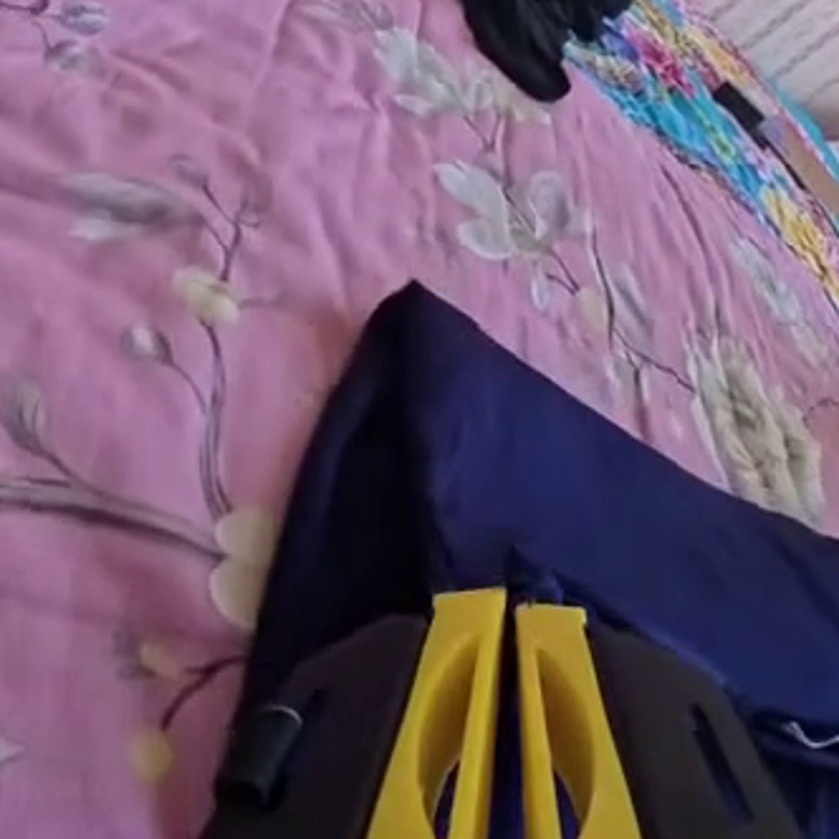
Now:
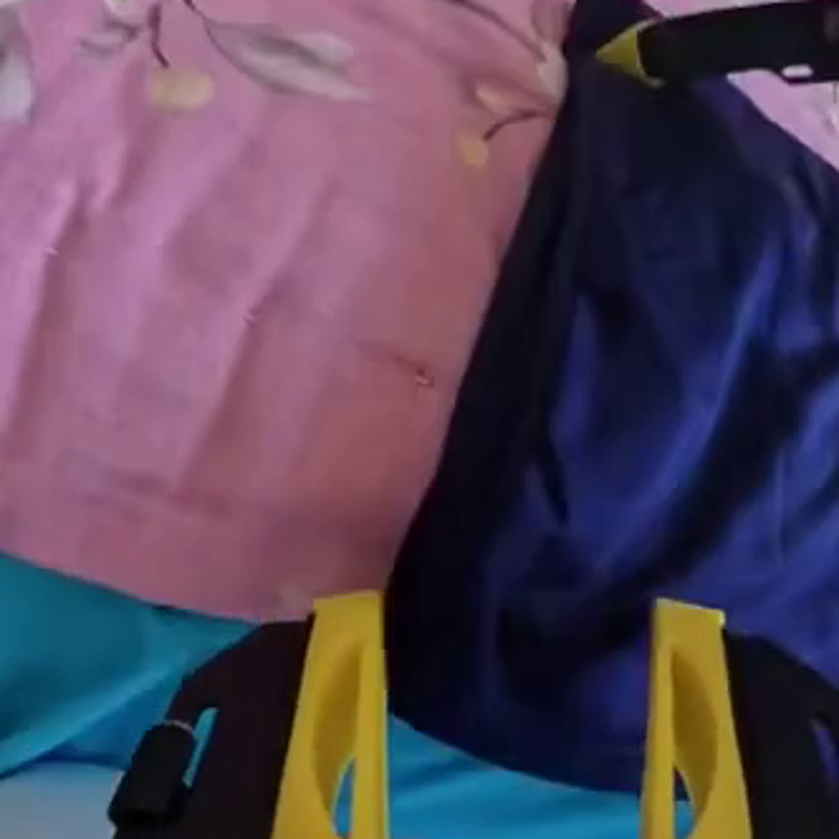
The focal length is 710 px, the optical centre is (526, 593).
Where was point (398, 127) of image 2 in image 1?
[51, 782]
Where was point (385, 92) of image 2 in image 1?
[25, 730]
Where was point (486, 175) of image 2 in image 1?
[168, 799]
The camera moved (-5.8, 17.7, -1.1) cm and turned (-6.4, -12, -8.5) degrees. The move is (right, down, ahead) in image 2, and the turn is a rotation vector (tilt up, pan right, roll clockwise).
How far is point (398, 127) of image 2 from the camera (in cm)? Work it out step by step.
In image 1: (51, 782)
Lens distortion: too large to triangulate
Estimated depth: about 21.5 cm
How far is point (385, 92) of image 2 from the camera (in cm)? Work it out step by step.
In image 1: (25, 730)
Lens distortion: too large to triangulate
Estimated depth: about 21.3 cm
